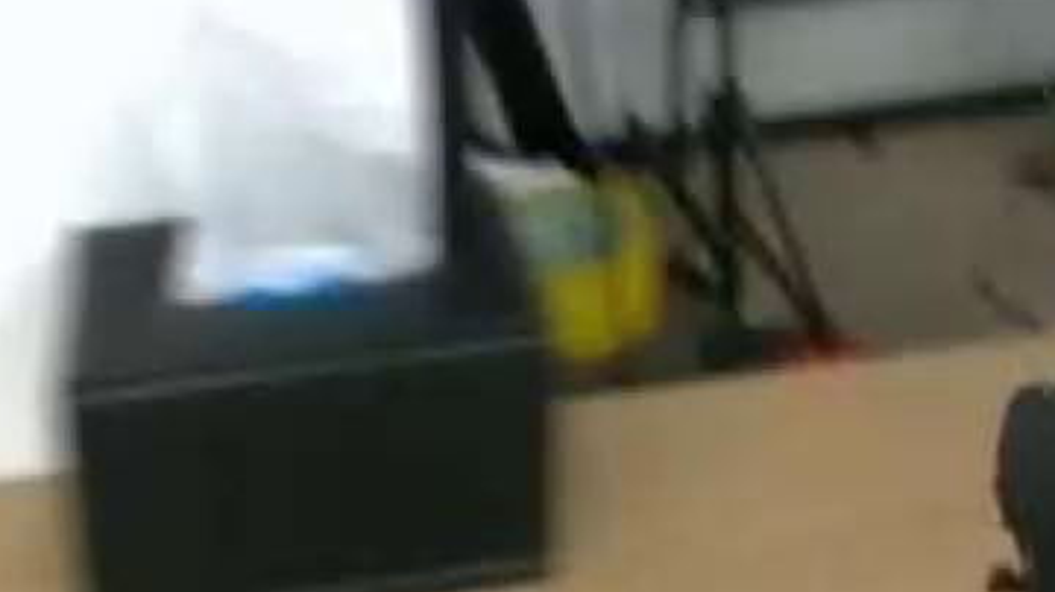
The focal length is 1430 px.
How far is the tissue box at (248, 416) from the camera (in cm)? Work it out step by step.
Physical size ≈ 19.2 cm
Edges: (71, 439), (548, 379)
Apparent size = √((548 − 71)² + (439 − 379)²) = 481 px
Distance = focal length × physical size / apparent size = 1430 × 19.2 / 481 = 57.1 cm
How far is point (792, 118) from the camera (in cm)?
316.5
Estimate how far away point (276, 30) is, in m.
0.57
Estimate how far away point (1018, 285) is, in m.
2.46
